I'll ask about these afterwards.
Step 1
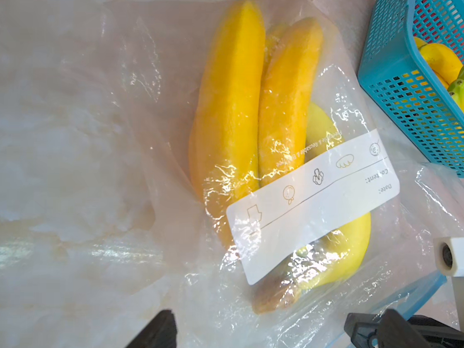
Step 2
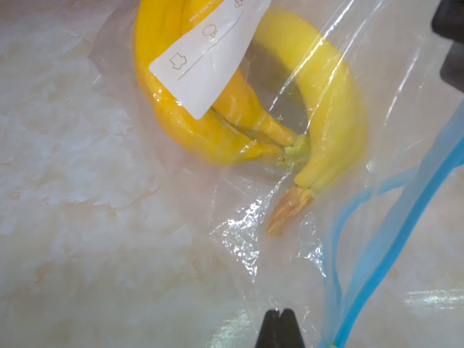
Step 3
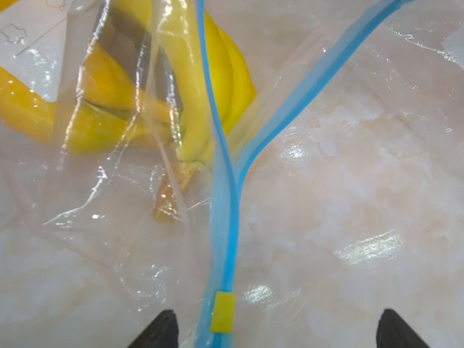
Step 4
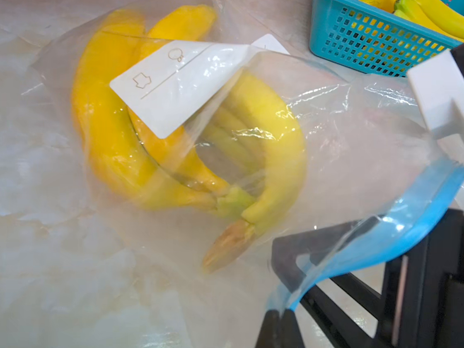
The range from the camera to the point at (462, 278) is 9 centimetres.
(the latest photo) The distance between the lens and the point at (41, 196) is 26 centimetres.
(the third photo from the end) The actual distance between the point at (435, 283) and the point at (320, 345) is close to 10 centimetres.
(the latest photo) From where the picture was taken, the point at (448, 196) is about 9 centimetres away.
